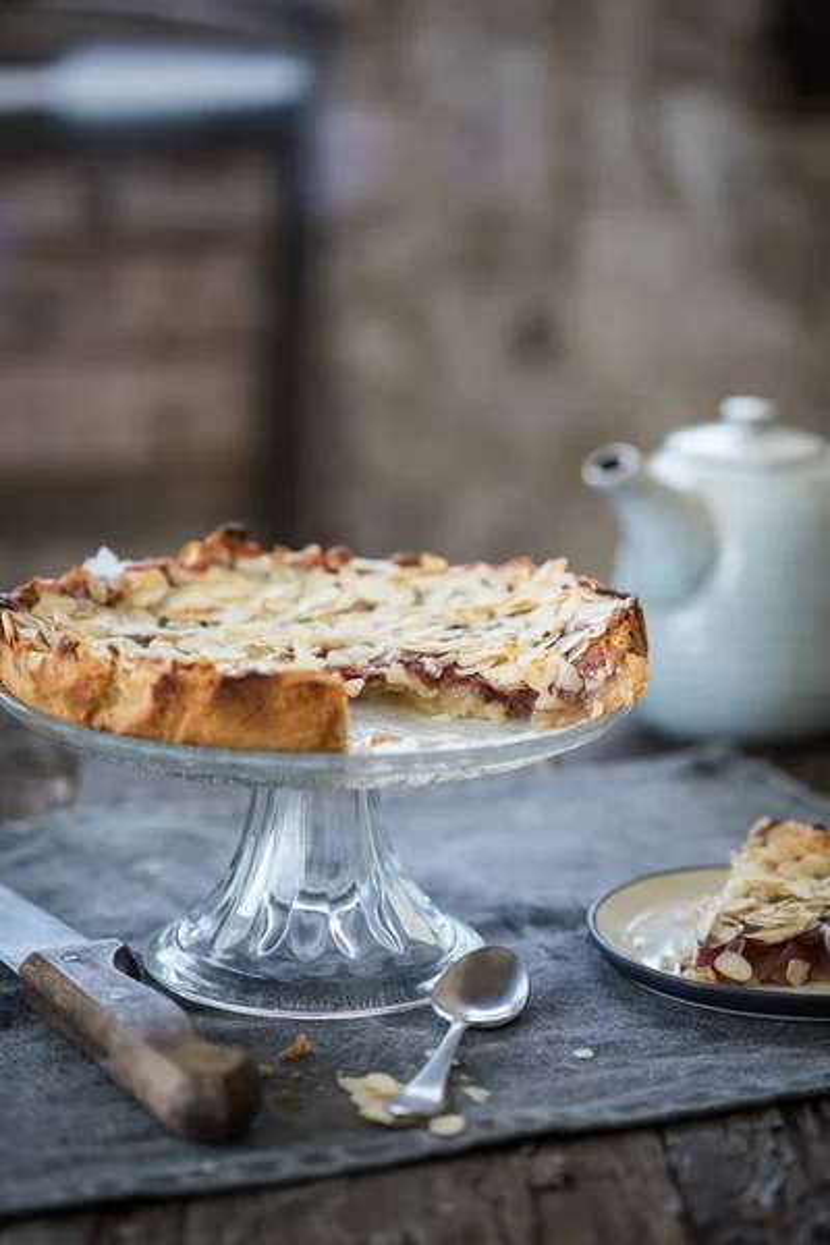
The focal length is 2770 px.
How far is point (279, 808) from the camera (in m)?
1.08
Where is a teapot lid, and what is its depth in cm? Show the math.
Pixel: (748, 438)
Opposite edges: (669, 434), (824, 443)
Size in the image = sqrt((824 - 669)^2 + (443 - 434)^2) = 155 px
Physical size ≈ 7.8 cm
Distance = focal length * physical size / size in the image = 2770 * 7.8 / 155 = 139.4 cm
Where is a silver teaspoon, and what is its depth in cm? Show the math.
Pixel: (465, 1007)
Opposite edges: (403, 1115), (507, 949)
Size in the image = sqrt((507 - 403)^2 + (1115 - 949)^2) = 196 px
Physical size ≈ 7.2 cm
Distance = focal length * physical size / size in the image = 2770 * 7.2 / 196 = 101.8 cm
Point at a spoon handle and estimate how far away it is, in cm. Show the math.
Pixel: (430, 1080)
Opposite edges: (407, 1115), (465, 1021)
Size in the image = sqrt((465 - 407)^2 + (1115 - 1021)^2) = 110 px
Physical size ≈ 3.7 cm
Distance = focal length * physical size / size in the image = 2770 * 3.7 / 110 = 93.2 cm
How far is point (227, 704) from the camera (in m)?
0.97
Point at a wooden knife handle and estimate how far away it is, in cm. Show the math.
Pixel: (142, 1040)
Opposite edges: (36, 951), (247, 1125)
Size in the image = sqrt((247 - 36)^2 + (1125 - 951)^2) = 273 px
Physical size ≈ 9.2 cm
Distance = focal length * physical size / size in the image = 2770 * 9.2 / 273 = 93.3 cm
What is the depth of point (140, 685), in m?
0.99
